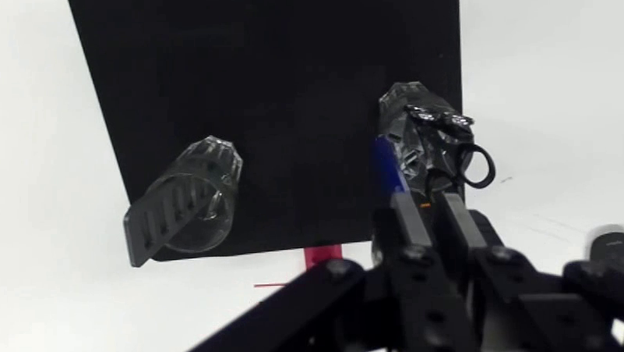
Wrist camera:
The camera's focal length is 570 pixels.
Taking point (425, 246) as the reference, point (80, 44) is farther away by 430 millimetres.
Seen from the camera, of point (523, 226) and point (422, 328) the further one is point (523, 226).
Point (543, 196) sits 615 millimetres from the camera.
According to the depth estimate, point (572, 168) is 600 millimetres from the camera.
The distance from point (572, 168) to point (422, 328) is 569 millimetres.
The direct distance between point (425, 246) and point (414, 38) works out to 448 millimetres.
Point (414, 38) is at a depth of 547 millimetres.
